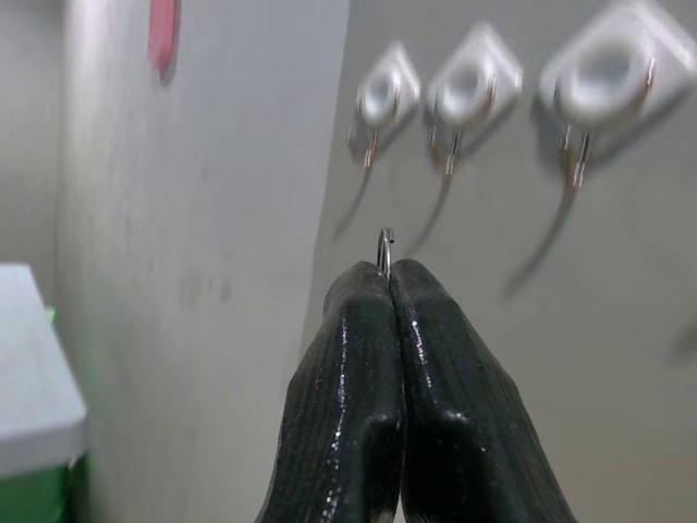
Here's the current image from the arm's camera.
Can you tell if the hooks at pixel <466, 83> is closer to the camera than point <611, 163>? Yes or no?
No.
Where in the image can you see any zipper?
No zipper in view, so I can't say.
